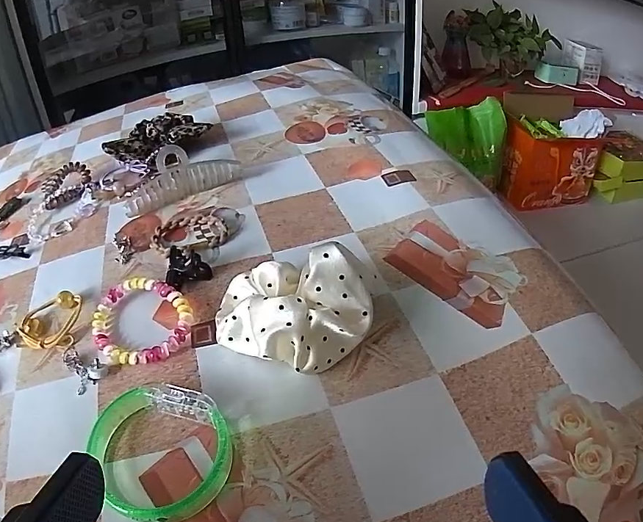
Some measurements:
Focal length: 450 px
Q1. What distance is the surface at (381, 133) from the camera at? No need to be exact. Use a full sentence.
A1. The depth of the surface at (381, 133) is 17 inches.

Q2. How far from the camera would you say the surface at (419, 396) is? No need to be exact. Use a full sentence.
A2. Along the camera's viewing axis, the surface at (419, 396) is 9 inches out.

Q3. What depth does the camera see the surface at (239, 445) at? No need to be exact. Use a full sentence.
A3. The surface at (239, 445) appears at a camera distance of 8 inches.

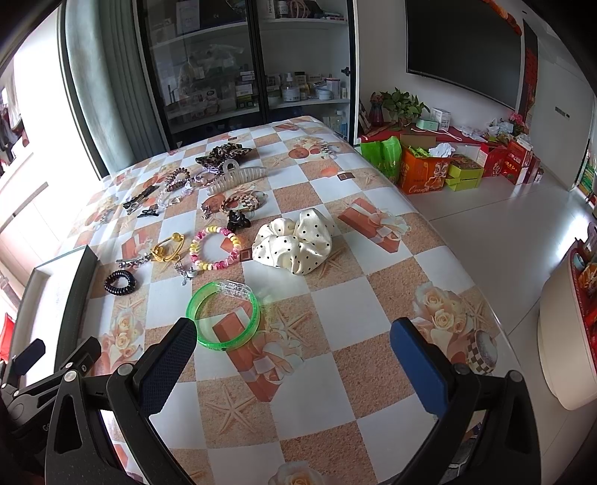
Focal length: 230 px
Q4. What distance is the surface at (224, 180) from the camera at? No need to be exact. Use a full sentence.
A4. The depth of the surface at (224, 180) is 14 inches.

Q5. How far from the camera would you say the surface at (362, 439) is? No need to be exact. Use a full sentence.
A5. Along the camera's viewing axis, the surface at (362, 439) is 5 inches out.

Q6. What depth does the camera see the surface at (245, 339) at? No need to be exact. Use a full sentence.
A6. The surface at (245, 339) appears at a camera distance of 8 inches.

